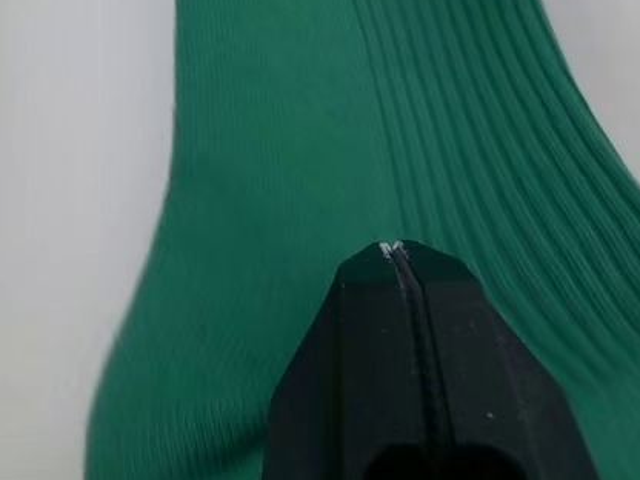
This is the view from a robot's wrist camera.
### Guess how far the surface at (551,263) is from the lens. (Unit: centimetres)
Close to 9.6 cm.

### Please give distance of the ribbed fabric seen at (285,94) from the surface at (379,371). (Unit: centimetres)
My estimate is 6.7 cm.

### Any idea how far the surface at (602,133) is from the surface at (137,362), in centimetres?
I get 8.8 cm.

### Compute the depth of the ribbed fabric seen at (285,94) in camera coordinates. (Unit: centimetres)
Looks like 11.5 cm.

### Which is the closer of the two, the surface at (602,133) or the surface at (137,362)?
The closer one is the surface at (137,362).

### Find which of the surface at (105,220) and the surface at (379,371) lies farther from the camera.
The surface at (105,220) lies farther out.

